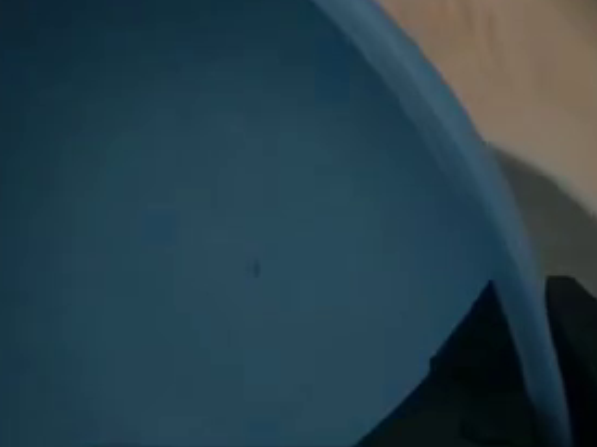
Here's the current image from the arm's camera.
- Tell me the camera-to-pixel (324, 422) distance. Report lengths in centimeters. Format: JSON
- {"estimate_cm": 13.0}
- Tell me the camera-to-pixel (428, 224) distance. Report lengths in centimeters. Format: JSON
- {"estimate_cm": 10.6}
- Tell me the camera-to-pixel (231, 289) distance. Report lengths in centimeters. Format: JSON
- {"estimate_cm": 13.8}
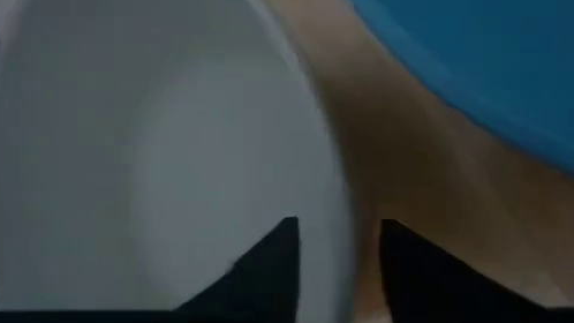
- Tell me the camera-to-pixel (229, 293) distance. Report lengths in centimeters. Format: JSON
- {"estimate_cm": 6.3}
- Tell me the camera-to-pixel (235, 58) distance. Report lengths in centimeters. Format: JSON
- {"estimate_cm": 15.3}
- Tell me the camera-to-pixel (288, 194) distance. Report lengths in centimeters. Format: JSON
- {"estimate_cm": 14.8}
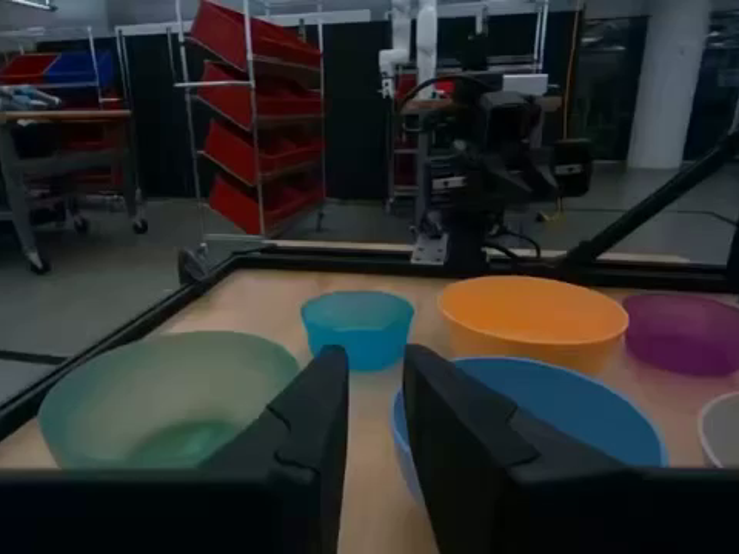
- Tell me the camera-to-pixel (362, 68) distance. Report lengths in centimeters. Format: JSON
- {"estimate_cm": 410.8}
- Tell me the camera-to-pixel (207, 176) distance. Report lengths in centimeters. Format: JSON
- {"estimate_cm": 389.3}
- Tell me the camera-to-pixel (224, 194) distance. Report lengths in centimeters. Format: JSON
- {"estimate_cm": 317.8}
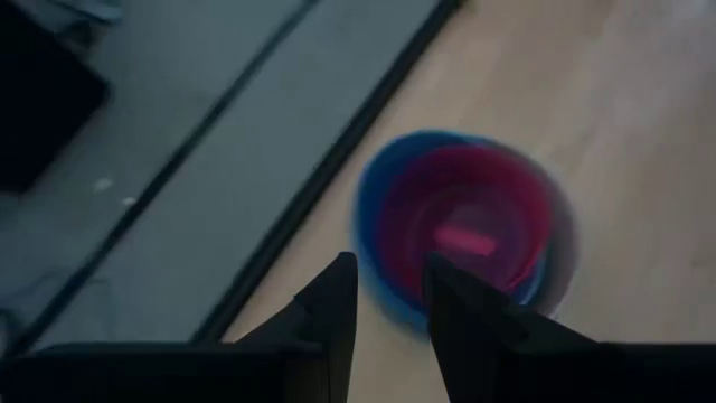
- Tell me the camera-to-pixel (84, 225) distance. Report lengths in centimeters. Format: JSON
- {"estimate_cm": 135.7}
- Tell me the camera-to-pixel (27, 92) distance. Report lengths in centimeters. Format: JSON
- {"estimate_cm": 135.4}
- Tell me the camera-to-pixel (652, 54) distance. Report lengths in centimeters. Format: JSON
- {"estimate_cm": 39.1}
